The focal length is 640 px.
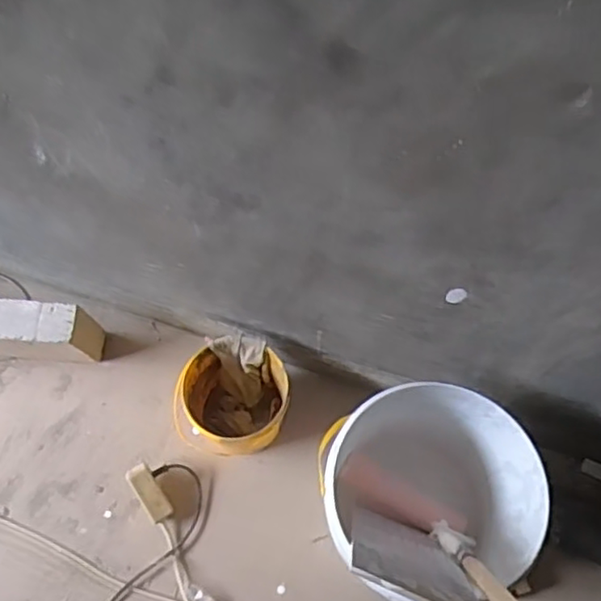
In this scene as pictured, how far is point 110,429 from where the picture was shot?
126.9cm

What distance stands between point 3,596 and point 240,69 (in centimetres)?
103.6

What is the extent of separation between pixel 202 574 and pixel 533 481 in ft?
2.02

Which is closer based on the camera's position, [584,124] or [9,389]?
[584,124]

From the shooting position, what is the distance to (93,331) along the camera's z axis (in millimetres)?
1320

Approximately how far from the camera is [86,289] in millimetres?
1329

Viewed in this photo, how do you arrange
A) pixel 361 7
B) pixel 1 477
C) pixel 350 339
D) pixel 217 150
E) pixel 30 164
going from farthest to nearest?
1. pixel 1 477
2. pixel 350 339
3. pixel 30 164
4. pixel 217 150
5. pixel 361 7

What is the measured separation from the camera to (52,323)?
1155mm

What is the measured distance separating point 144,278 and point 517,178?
2.505 ft

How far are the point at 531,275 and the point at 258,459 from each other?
703 mm

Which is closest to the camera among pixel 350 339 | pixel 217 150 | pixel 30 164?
pixel 217 150

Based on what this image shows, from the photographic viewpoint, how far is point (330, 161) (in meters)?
0.69

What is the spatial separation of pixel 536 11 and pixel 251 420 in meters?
0.95

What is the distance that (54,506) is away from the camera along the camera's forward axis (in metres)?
1.21

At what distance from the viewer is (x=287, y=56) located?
57.2cm

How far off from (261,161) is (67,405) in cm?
78.8

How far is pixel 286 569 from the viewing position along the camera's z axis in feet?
3.82

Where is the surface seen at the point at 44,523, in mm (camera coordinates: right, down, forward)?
(-477, 416, 1200)

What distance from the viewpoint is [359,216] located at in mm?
759

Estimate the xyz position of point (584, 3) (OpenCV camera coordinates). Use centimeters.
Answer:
(19.3, -20.2, 43.8)

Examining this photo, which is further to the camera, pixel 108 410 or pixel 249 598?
pixel 108 410

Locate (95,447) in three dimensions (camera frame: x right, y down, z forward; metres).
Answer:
(-0.400, 0.288, 1.257)
